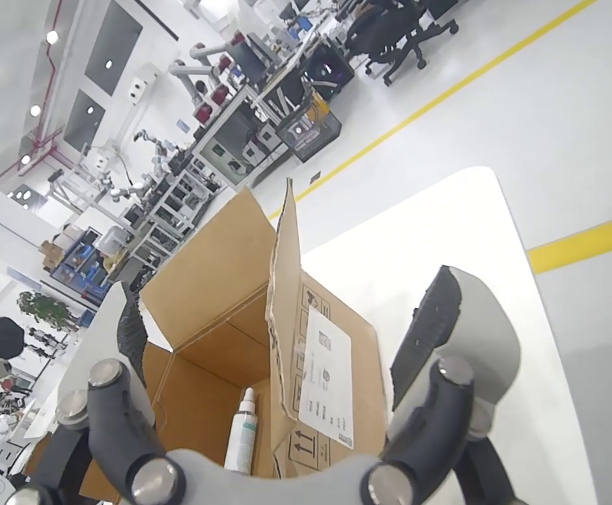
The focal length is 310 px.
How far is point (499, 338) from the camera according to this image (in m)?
0.08

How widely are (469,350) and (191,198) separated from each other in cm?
487.0

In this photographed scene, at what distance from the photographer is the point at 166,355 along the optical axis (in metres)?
0.48

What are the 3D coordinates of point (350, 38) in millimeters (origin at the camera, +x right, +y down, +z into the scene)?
(363, -1812, 2723)

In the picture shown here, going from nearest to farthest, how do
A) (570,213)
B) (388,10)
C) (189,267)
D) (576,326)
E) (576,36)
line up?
1. (189,267)
2. (576,326)
3. (570,213)
4. (576,36)
5. (388,10)

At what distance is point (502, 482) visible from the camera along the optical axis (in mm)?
70

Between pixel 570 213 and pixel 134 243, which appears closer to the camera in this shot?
pixel 570 213

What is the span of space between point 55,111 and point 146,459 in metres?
7.65

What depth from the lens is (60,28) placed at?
4893 millimetres

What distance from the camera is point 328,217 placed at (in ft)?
6.50

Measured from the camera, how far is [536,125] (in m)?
1.31

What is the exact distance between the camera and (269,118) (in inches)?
119.89

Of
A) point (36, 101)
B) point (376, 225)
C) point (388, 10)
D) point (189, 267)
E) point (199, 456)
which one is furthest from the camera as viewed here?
point (36, 101)

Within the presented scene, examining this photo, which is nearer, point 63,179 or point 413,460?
point 413,460

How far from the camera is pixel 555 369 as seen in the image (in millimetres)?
275

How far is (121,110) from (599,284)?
6.55m

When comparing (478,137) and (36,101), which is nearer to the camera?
(478,137)

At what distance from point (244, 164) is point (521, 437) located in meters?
3.80

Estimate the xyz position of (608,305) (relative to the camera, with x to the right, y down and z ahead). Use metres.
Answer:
(0.751, 0.130, 0.773)

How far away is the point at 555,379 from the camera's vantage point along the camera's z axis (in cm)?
26.9

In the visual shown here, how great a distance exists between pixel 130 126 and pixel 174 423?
622.0 centimetres

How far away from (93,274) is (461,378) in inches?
217.27

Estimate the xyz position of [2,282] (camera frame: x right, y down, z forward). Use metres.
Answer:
(-5.084, 0.488, 4.605)
